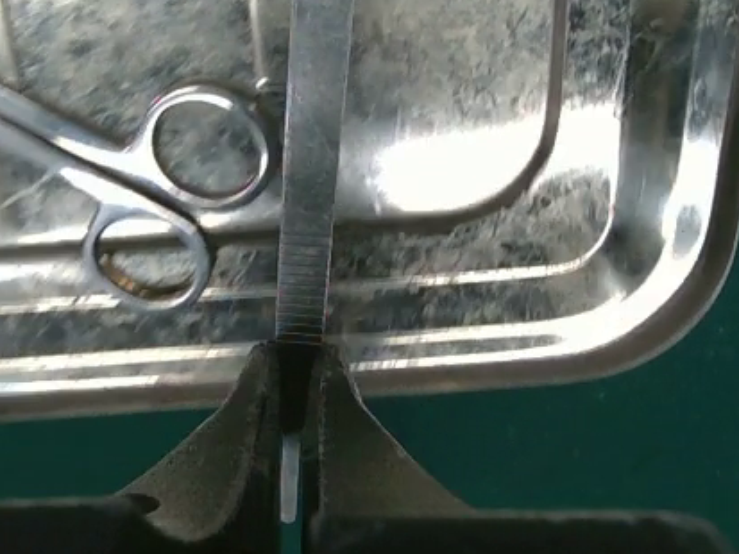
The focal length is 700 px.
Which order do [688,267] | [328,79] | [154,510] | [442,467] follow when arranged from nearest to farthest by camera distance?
[154,510] → [328,79] → [688,267] → [442,467]

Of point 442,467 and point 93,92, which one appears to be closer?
point 93,92

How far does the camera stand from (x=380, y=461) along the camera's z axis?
86 mm

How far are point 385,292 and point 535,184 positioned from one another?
1.63 inches

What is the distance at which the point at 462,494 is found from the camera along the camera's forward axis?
19.1 centimetres

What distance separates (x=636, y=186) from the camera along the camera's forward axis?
0.154m

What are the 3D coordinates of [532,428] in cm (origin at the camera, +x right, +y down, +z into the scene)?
(4.2, 3.9, 18.3)

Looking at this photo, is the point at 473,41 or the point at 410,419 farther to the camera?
the point at 410,419

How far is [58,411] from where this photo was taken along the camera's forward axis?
0.549 ft

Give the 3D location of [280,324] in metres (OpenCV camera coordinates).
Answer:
(-0.018, 0.010, 0.144)

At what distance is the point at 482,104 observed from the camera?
14.5 centimetres

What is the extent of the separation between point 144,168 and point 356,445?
0.085 metres

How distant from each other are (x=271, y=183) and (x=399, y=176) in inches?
1.10

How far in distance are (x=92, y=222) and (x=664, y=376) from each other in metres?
0.142

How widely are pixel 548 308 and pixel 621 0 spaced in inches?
2.72

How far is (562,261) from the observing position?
16.2 centimetres

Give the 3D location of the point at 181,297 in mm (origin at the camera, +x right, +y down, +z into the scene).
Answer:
(-43, 5, 160)

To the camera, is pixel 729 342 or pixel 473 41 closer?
pixel 473 41

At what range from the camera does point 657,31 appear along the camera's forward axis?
141 mm

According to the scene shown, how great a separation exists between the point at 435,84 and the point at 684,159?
0.057 meters

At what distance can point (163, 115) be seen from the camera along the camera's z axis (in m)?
0.142

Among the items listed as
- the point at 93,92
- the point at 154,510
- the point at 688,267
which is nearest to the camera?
the point at 154,510

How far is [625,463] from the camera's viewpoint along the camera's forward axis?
18.9 centimetres
